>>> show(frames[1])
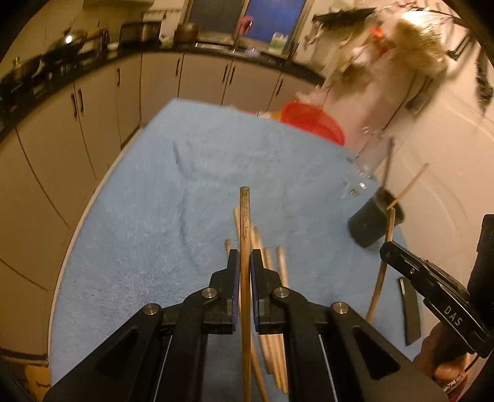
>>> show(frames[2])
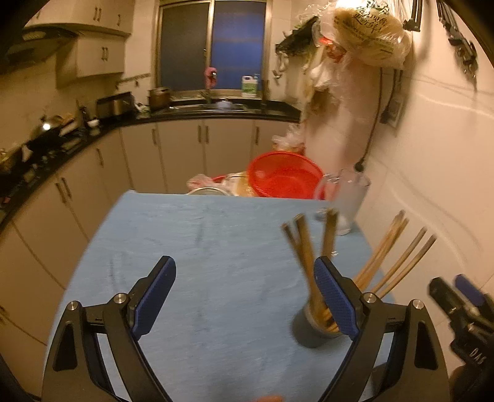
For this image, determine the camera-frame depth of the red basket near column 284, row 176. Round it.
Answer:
~36 inches
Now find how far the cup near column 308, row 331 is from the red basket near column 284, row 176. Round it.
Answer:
~31 inches
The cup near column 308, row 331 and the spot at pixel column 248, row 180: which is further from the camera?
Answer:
the spot at pixel column 248, row 180
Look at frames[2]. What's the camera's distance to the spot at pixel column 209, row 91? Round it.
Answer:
~58 inches
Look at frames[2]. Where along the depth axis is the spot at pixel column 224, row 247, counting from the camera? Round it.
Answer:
~15 inches
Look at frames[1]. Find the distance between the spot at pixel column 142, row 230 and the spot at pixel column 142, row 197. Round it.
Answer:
~2 inches
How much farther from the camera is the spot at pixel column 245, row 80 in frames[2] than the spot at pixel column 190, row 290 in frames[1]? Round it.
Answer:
53 inches
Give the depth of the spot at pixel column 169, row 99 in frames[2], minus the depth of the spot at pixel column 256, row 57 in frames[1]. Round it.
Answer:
14 inches
